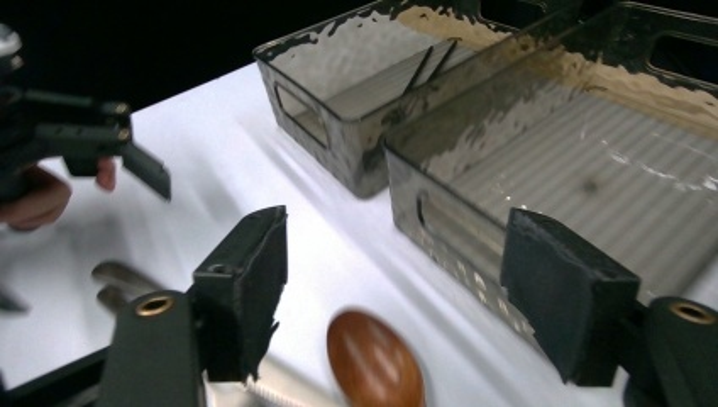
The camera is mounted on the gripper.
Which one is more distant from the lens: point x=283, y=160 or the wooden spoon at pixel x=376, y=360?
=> Point x=283, y=160.
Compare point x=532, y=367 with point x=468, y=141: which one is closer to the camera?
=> Point x=532, y=367.
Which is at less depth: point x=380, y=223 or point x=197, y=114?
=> Point x=380, y=223.
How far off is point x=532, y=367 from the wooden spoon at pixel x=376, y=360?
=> Roughly 83 mm.
